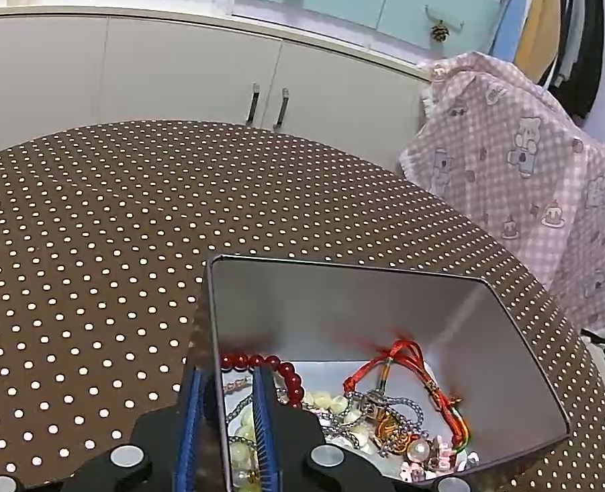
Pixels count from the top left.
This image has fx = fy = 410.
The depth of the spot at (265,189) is 336 millimeters.
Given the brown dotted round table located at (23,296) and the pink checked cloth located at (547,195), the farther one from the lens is the pink checked cloth.
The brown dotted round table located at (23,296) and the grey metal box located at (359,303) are 167 millimeters apart.
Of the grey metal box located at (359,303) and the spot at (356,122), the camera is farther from the spot at (356,122).
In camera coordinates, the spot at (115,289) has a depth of 203 millimeters.
